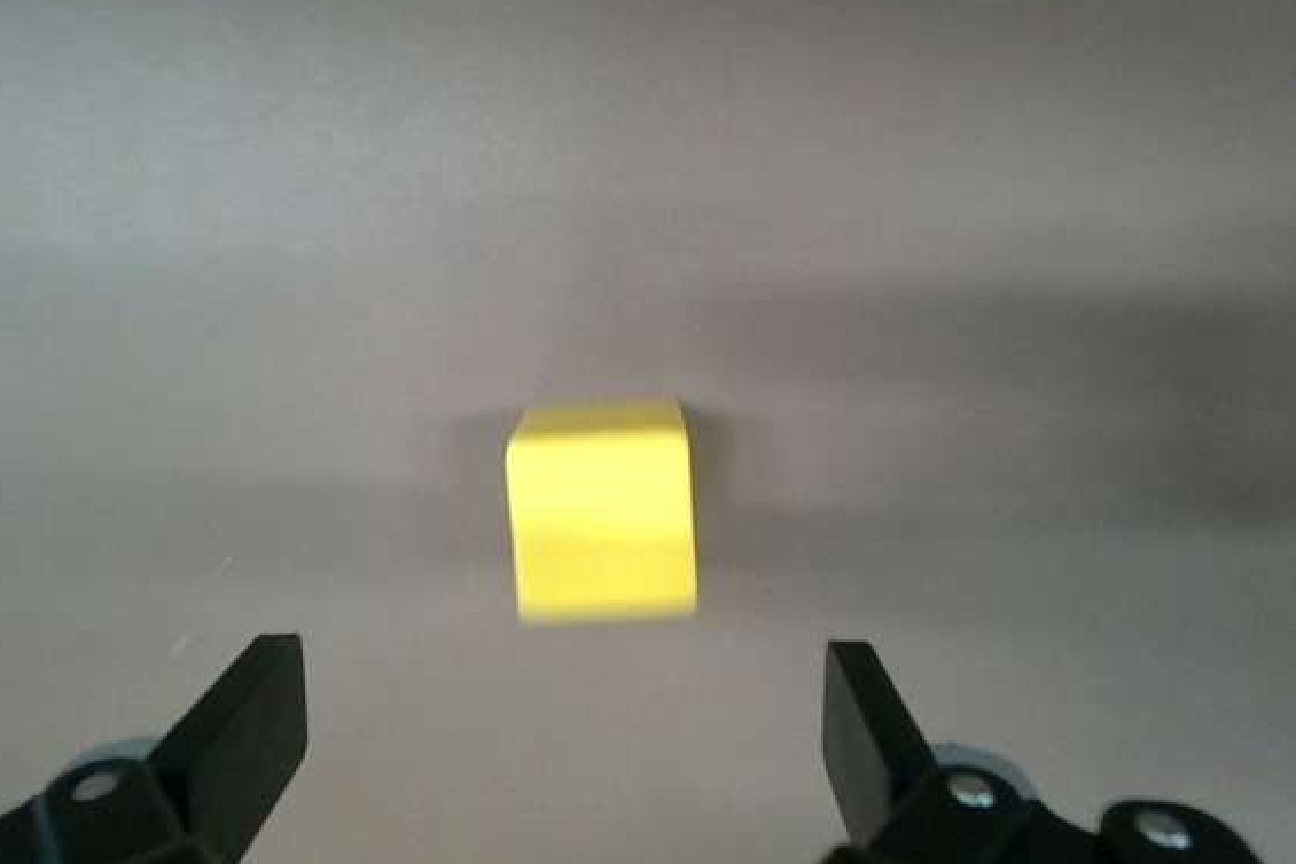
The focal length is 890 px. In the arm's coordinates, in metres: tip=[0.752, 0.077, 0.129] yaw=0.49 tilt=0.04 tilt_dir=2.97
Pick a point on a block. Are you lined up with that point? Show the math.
Block: at (602, 509)
Spot straight below the gripper: (598, 540)
Error right in the picture ≈ 0.001 m
Error up in the picture ≈ 0.008 m
Picture right, in the arm's axes = (cos(yaw), sin(yaw)) = (cos(0.49), sin(0.49)) = (0.882, 0.471)
Picture up, in the arm's axes = (-sin(yaw), cos(yaw)) = (-0.471, 0.882)
Move = error right × picture right + error up × picture up = 0.001 × (0.882, 0.471) + 0.008 × (-0.471, 0.882) = (-0.003, 0.008) m
Goal = tip + move = (0.752, 0.077) + (-0.003, 0.008) = (0.749, 0.085) m
Length of the move = √((-0.003)² + 0.008²) = 0.009 m
Lined up (within 0.02 m)? 0.009 < 0.02, so yes
